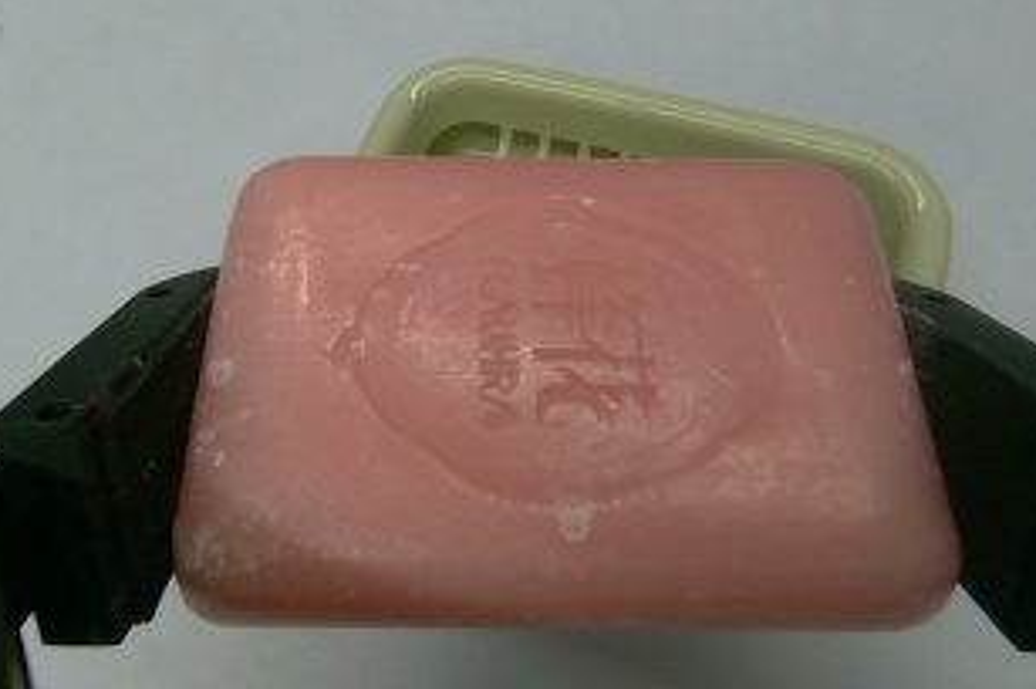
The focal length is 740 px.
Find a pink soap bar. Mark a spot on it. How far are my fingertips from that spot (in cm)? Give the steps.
Where the fingertips would meet: pixel (532, 326), depth ≈ 11.2 cm
Pink soap bar: pixel (558, 417), depth ≈ 6.8 cm
Ahead = object depth - fingertip depth = 6.8 - 11.2 = -4.4 cm
Right of the fingertips ≈ -0.1 cm
Down from the fingertips ≈ 0.6 cm
Distance = sqrt(ahead^2 + right^2 + down^2) = sqrt((-4.4)^2 + (-0.1)^2 + 0.6^2) = 4.4 cm
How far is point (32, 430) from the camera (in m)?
0.06
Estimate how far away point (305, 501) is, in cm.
6.6
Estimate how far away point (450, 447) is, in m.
0.07
